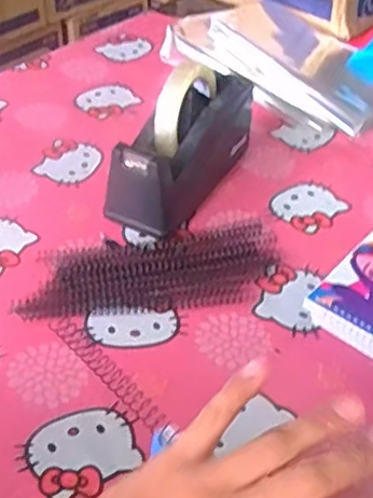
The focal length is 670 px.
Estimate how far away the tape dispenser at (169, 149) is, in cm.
69.8
